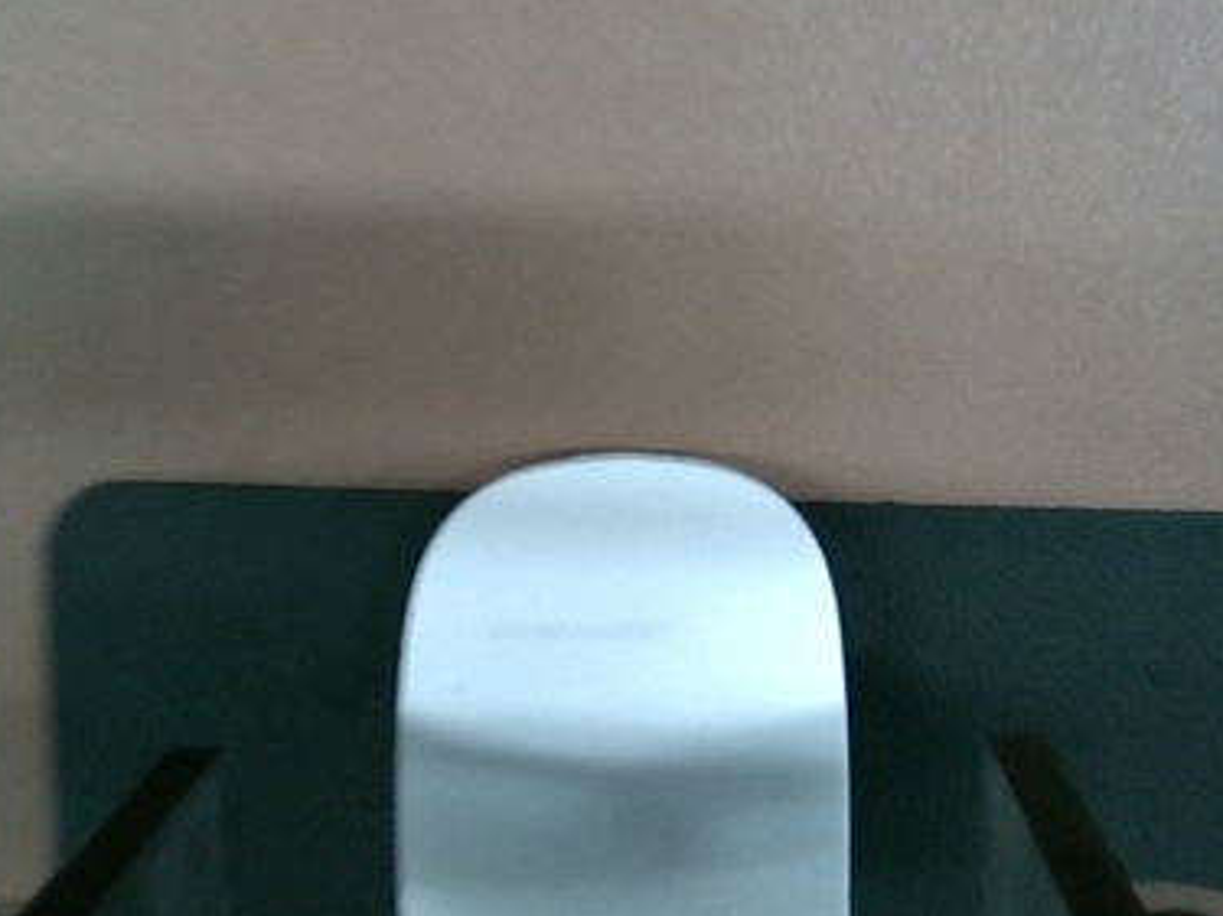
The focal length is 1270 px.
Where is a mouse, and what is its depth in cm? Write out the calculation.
Position in the image: (621, 748)
Edge pixels: (396, 756), (846, 756)
Span in pixels = 846 - 396 = 450 px
True span ≈ 5.8 cm
Distance from the camera = focal length * true span / span in pixels = 1270 * 5.8 / 450 = 16.4 cm
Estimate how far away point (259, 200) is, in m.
0.173
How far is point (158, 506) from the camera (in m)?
0.177
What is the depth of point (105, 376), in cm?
17.5
